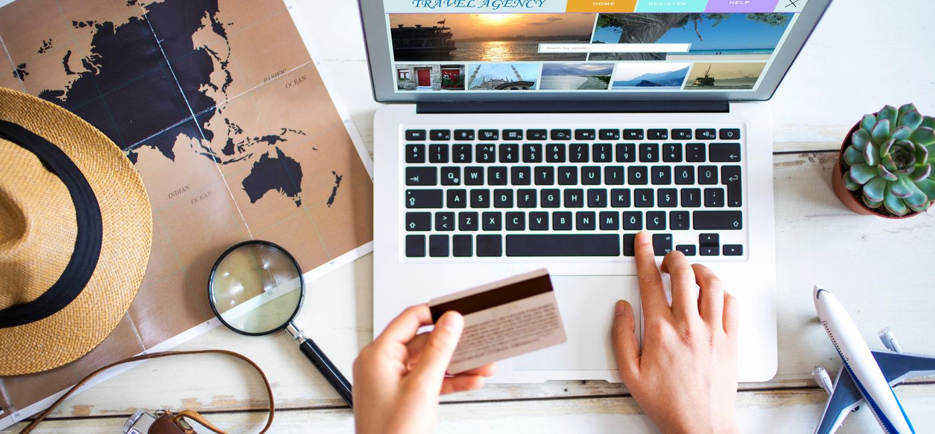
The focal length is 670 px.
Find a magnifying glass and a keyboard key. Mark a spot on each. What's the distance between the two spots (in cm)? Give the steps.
Magnifying glass: at (266, 300), depth ≈ 56.4 cm
Keyboard key: at (563, 245), depth ≈ 53.9 cm
Offset in the image plane ≈ 25.2 cm
Depth offset = 56.4 − 53.9 = 2.5 cm
Straight-line distance = √(offset in the image plane² + depth offset²) = √(25.2² + 2.5²) = 25.3 cm
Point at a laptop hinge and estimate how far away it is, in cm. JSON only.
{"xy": [572, 107], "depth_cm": 55.4}
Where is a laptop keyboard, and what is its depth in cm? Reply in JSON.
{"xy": [572, 193], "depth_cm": 54.3}
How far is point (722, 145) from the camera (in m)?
0.55
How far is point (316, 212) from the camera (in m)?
0.57
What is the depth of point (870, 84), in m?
0.59
